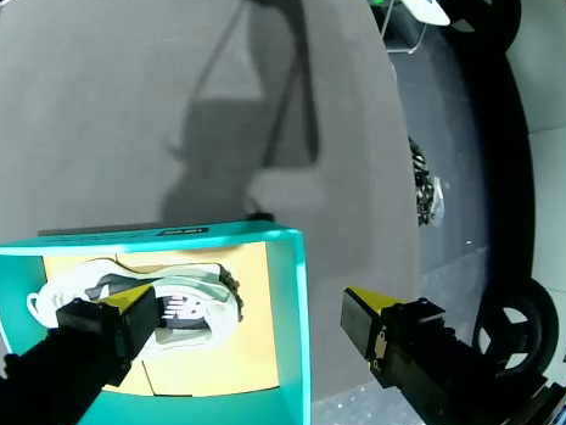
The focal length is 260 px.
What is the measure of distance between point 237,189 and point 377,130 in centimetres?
25.6

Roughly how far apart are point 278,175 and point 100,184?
258 mm

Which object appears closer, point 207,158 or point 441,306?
point 207,158

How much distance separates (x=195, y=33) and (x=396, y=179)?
41.7 centimetres

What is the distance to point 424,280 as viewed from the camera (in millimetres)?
1418

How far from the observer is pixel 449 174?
1.453 meters

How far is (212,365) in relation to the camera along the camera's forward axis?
1.102 ft

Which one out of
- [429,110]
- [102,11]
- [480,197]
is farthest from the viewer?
[480,197]

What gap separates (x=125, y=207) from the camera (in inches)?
12.09

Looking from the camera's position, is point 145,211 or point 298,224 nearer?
point 145,211

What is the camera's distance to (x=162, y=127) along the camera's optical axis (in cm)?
31.8

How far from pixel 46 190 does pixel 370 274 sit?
21.28 inches

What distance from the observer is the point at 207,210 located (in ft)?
1.107

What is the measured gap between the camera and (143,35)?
29.8cm

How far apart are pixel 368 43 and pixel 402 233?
365 mm

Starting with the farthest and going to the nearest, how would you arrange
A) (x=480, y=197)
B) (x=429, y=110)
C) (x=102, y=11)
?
(x=480, y=197)
(x=429, y=110)
(x=102, y=11)

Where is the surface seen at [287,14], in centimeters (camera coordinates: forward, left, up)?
(36.1, -1.7, 35.2)

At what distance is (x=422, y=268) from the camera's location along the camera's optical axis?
1.407 meters

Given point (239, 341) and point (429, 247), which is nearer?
point (239, 341)

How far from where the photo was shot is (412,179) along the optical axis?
0.428m

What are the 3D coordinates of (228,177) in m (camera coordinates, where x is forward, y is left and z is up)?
(0.344, 0.074, 0.048)

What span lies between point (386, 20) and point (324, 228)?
1.436 metres

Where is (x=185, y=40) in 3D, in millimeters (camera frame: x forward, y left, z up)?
(318, 149, 269)
